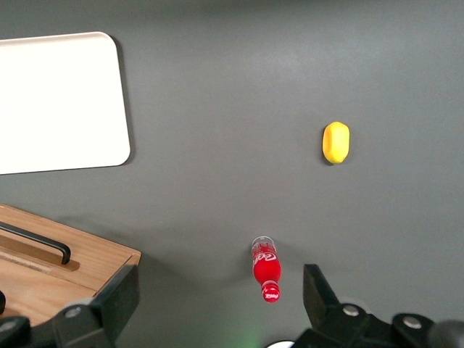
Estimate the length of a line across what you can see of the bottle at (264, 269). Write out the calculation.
Actual span ≈ 4.8 cm
Edge pixels: (254, 272), (280, 266)
Span in the image = sqrt((280 - 254)^2 + (272 - 266)^2) = 27 px
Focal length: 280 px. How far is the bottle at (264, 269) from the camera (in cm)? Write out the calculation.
Depth = focal length * actual span / span in the image = 280 * 4.8 / 27 = 49.8 cm
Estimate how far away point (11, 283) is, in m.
0.42
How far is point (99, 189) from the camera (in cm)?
59.8
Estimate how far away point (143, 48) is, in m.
0.55
